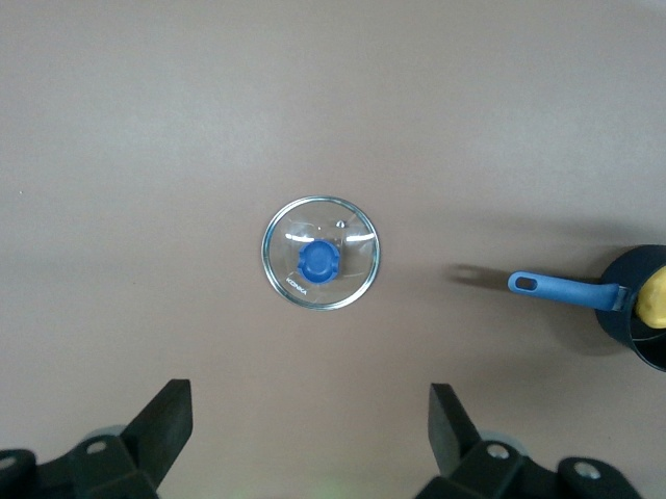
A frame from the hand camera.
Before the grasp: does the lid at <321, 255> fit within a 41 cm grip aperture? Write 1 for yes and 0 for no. 1
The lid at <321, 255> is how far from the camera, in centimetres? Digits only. 54.5
